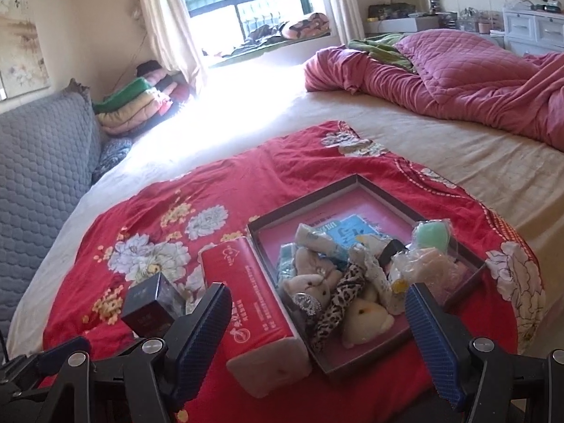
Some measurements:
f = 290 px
farther item, the crumpled pink quilt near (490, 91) vs the beige plush bunny: crumpled pink quilt
required jaw opening for the cream plush chick (millimetres): 52
greater camera distance (the green sponge-like ball, the cream plush chick): green sponge-like ball
